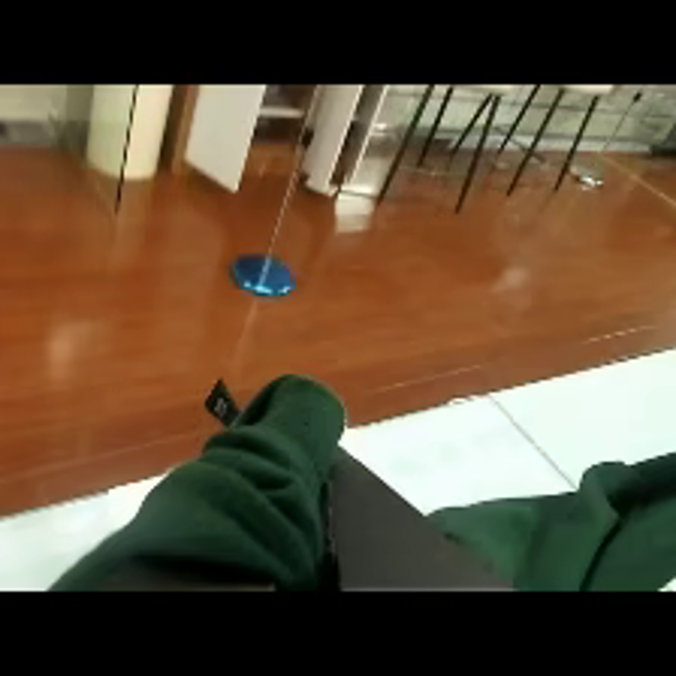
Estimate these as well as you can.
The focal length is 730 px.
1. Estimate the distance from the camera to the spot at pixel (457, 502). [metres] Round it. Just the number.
0.93
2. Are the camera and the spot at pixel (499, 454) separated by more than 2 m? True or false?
false
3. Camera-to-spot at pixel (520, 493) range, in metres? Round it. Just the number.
0.98
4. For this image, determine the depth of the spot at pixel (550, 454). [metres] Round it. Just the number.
1.08
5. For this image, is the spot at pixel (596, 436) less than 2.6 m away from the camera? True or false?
true
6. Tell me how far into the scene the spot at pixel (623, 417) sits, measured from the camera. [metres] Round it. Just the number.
1.20
